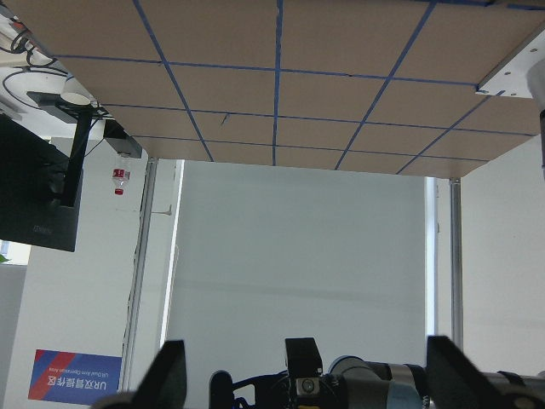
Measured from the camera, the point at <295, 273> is 8 feet away.
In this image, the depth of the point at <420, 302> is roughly 8 feet.
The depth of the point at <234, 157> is 5 feet.
